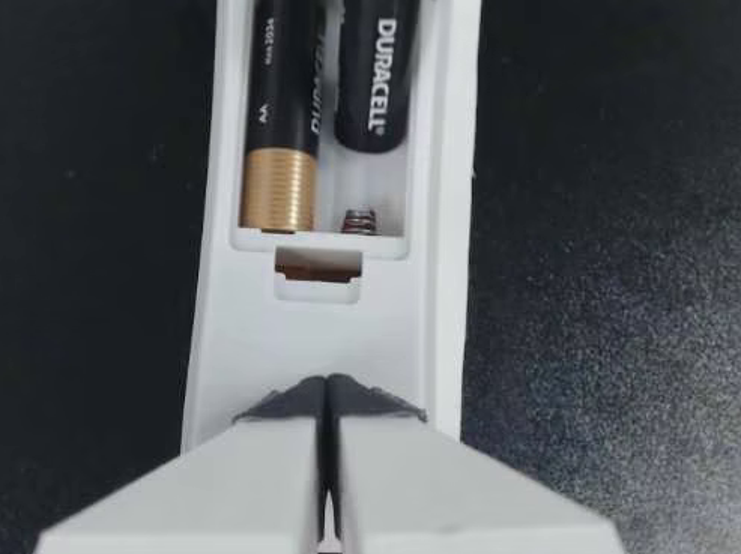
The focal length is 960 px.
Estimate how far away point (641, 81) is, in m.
0.206
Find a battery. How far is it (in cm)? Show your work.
Pixel: (284, 113)
Endpoints: (248, 112), (320, 117)
Size in the image = √((320 - 248)² + (117 - 112)²) = 72 px
Real size ≈ 1.4 cm
Depth = focal length × real size / size in the image = 960 × 1.4 / 72 = 18.7 cm
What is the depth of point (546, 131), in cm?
20.5
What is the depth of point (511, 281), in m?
0.202
